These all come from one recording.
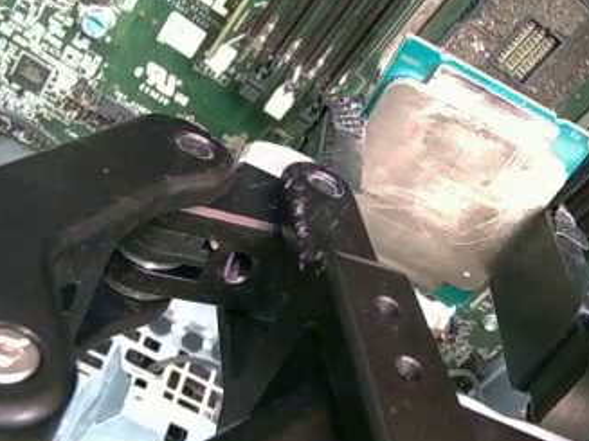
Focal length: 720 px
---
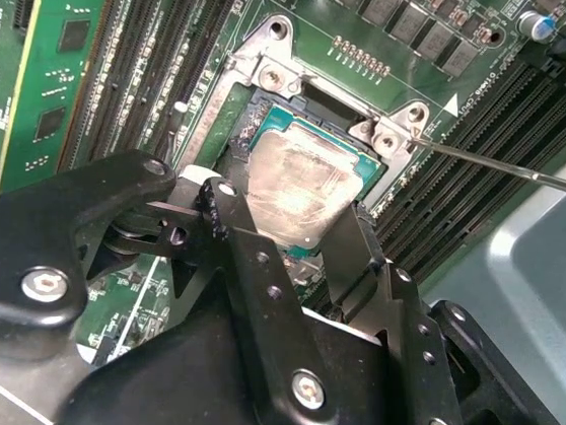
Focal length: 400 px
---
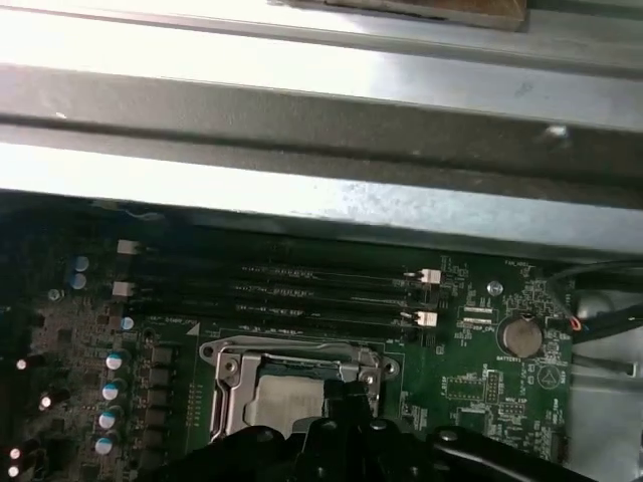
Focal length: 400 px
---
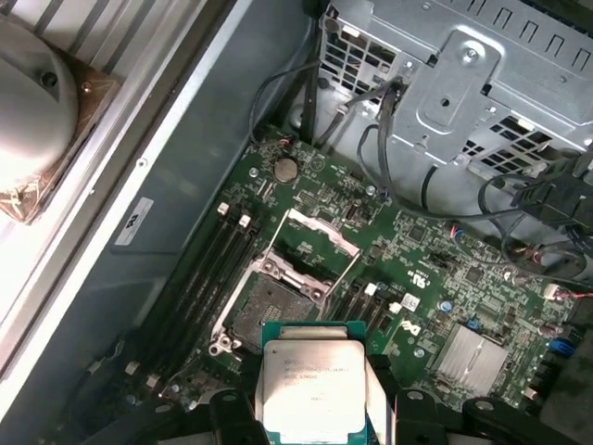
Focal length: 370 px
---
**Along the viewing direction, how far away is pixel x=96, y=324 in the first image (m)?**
0.098

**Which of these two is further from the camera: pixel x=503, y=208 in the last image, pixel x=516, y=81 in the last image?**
pixel x=503, y=208 in the last image

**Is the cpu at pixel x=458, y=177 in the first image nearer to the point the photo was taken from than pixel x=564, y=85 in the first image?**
Yes.

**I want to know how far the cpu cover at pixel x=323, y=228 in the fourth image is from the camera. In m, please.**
0.312

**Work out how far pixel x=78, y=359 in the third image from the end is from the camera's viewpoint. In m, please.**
0.060

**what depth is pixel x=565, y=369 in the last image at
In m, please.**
0.283

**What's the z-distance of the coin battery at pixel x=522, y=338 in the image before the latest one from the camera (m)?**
0.203

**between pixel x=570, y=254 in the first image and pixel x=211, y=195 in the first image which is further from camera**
pixel x=570, y=254 in the first image

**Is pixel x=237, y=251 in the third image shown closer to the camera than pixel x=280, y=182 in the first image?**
No.

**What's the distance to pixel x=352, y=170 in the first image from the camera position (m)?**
0.128

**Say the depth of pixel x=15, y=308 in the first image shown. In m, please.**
0.069

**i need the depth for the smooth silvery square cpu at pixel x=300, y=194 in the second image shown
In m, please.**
0.147

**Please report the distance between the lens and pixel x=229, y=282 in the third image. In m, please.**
0.206

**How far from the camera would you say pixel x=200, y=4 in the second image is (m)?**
0.122

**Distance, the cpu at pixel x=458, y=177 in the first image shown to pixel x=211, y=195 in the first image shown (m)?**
0.057

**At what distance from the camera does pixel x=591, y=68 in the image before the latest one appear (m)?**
0.243

